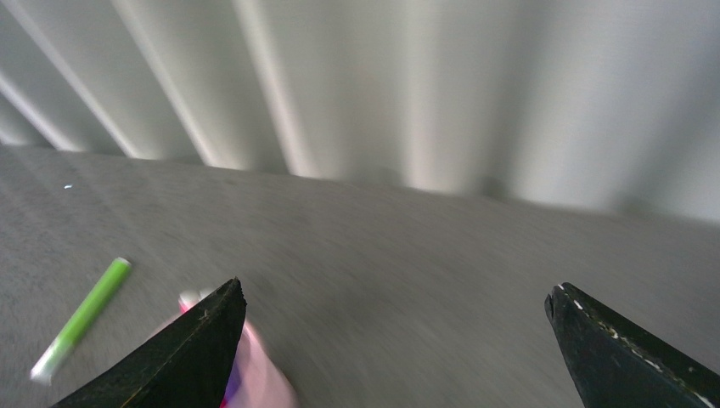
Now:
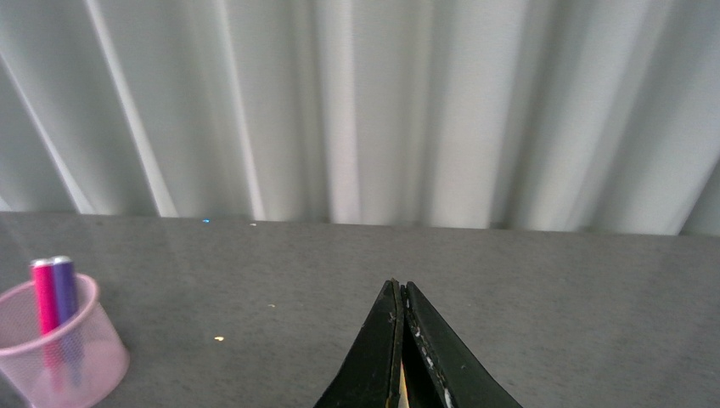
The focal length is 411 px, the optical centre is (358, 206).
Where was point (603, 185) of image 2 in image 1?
out of view
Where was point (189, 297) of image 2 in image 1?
[351, 298]
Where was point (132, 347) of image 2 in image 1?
[290, 371]
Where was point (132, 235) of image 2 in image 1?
[266, 191]
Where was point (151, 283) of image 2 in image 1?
[299, 269]
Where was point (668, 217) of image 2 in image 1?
out of view
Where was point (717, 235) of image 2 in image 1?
out of view
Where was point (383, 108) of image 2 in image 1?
[659, 21]
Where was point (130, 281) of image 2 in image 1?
[273, 264]
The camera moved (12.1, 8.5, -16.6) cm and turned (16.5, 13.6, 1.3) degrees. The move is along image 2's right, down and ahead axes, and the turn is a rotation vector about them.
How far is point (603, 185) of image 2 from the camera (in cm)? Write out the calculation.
Same point in image 1: out of view, so can't triangulate
Depth ≈ 62.3 cm
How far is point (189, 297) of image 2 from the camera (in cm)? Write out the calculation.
Same point in image 1: (351, 298)
Lens distortion: small
Without the rotation = (351, 298) rotated by (-16.5, -13.6, -1.3) degrees = (247, 443)
Disparity in y = 443 - 297 = 146 px
Pixels from centre = 443 - 206 = 237 px
Depth = (focal length × move down - pixels from centre × move ahead) / disparity = (411 × 8.5 - 237 × (-16.6)) / 146 = (3493.5 - (-3934.2)) / 146 = 7427.7 / 146 = 50.9 cm
